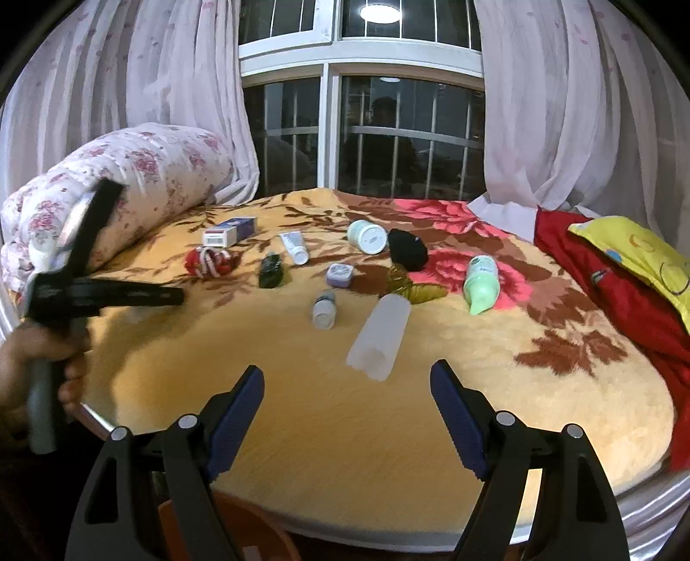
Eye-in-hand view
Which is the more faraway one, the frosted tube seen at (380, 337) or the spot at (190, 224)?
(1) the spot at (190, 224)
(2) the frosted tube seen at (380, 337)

1

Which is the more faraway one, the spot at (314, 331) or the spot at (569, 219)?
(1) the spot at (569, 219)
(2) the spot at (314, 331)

1

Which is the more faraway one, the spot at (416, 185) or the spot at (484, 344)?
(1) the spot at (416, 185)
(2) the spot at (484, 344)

1

